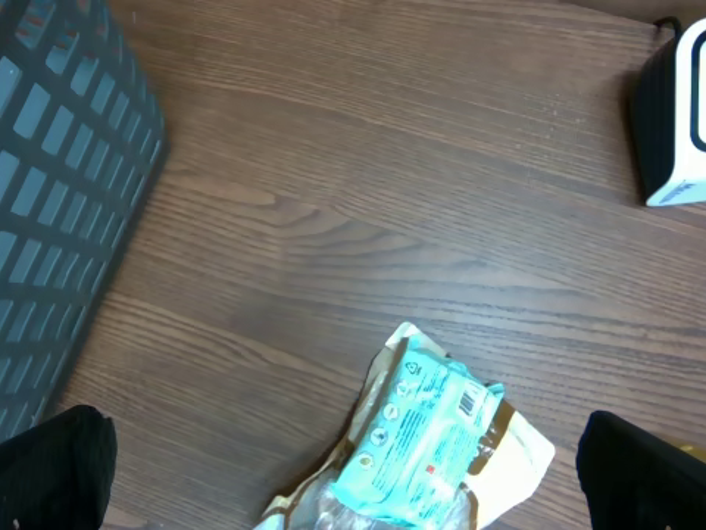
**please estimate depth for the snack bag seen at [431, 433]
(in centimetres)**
33.8 cm

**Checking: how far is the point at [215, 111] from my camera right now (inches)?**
16.8 in

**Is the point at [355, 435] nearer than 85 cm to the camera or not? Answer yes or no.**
Yes

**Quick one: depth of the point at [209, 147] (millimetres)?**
422 mm

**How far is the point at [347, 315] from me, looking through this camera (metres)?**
0.398 m

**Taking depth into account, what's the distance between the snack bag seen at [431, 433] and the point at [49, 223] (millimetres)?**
280 mm

